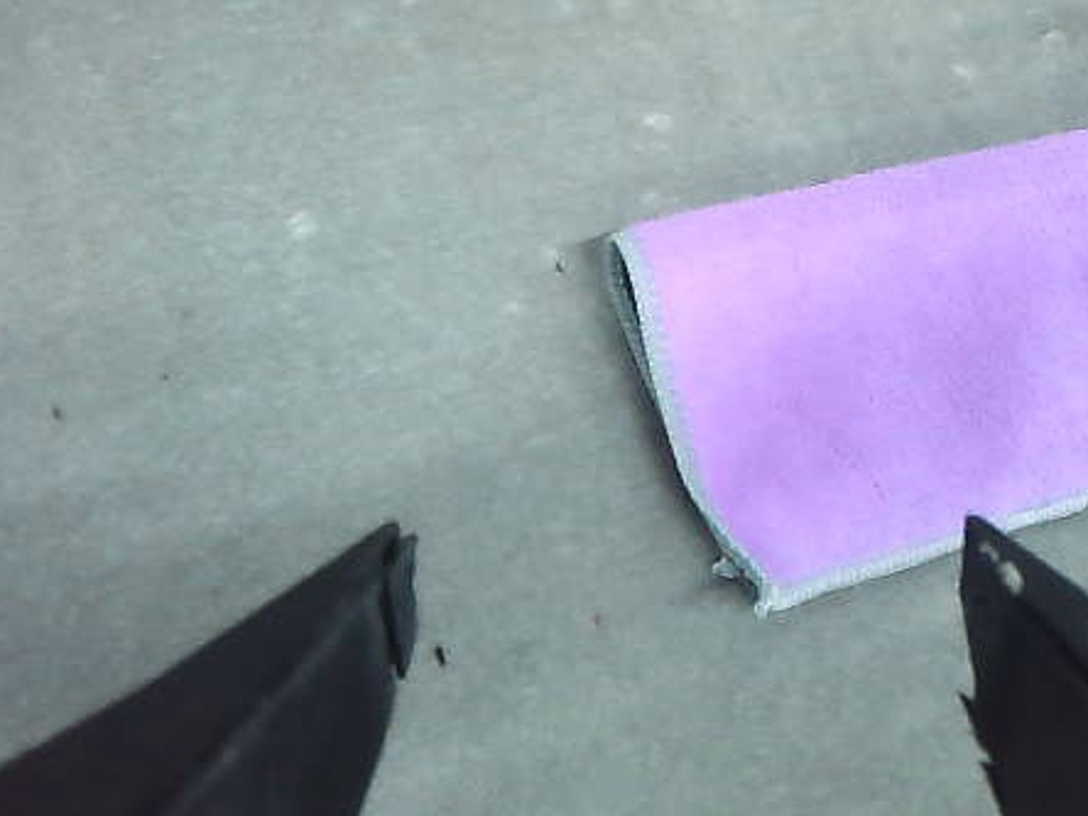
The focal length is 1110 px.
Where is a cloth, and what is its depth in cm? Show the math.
Pixel: (1032, 329)
Edge pixels: (906, 167), (1023, 523)
Apparent span = sqrt((1023 - 906)^2 + (523 - 167)^2) = 375 px
Physical span ≈ 12.4 cm
Depth = focal length * physical span / apparent span = 1110 * 12.4 / 375 = 36.7 cm
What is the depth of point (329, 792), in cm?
10.3
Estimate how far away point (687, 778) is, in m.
0.303
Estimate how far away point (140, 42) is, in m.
0.366
